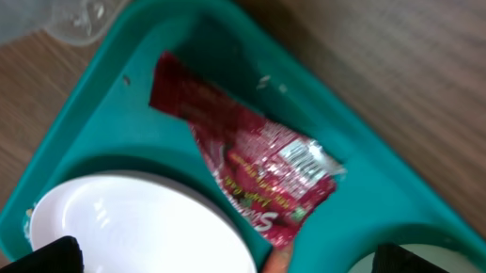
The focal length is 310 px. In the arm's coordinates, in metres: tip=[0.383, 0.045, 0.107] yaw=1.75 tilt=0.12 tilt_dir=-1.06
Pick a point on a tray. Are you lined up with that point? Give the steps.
Tray: at (109, 135)
Going straight down, the gripper lands at: (245, 126)
Error right in the image ≈ -0.095 m
Error up in the image ≈ -0.020 m
Image right, in the arm's axes = (cos(yaw), sin(yaw)) = (cos(1.75), sin(1.75)) = (-0.178, 0.984)
Image up, in the arm's axes = (-sin(yaw), cos(yaw)) = (-0.984, -0.178)
Move = error right · image right + error up · image up = -0.095 · (-0.178, 0.984) + (-0.020) · (-0.984, -0.178) = (0.037, -0.090) m
Target = tip + move = (0.383, 0.045) + (0.037, -0.090) = (0.420, -0.045) m
Distance to move = √(0.037² + (-0.090)²) = 0.097 m
Lined up (within 0.02 m)? 0.097 ≥ 0.02, so no
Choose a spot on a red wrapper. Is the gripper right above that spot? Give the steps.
Red wrapper: at (272, 168)
Going straight down, the gripper lands at: (245, 126)
Error right in the image ≈ 0.017 m
Error up in the image ≈ -0.028 m
Image right, in the arm's axes = (cos(yaw), sin(yaw)) = (cos(1.75), sin(1.75)) = (-0.178, 0.984)
Image up, in the arm's axes = (-sin(yaw), cos(yaw)) = (-0.984, -0.178)
Move = error right · image right + error up · image up = 0.017 · (-0.178, 0.984) + (-0.028) · (-0.984, -0.178) = (0.025, 0.022) m
Target = tip + move = (0.383, 0.045) + (0.025, 0.022) = (0.408, 0.067) m
Distance to move = √(0.025² + 0.022²) = 0.033 m
Lined up (within 0.02 m)? 0.033 ≥ 0.02, so no
